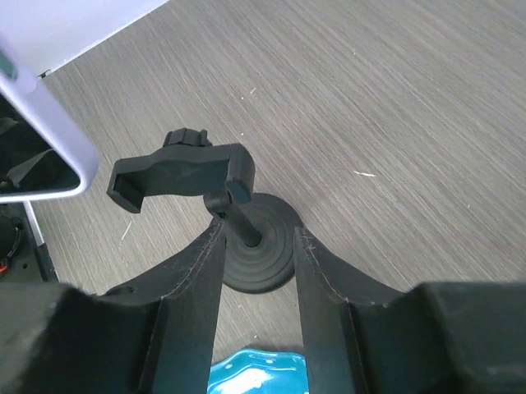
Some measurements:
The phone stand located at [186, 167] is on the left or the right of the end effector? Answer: left
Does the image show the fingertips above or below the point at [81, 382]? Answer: above
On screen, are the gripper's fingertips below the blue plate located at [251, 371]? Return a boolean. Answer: false
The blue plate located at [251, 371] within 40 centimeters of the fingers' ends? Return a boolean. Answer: true
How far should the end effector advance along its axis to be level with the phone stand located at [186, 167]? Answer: about 34 millimeters
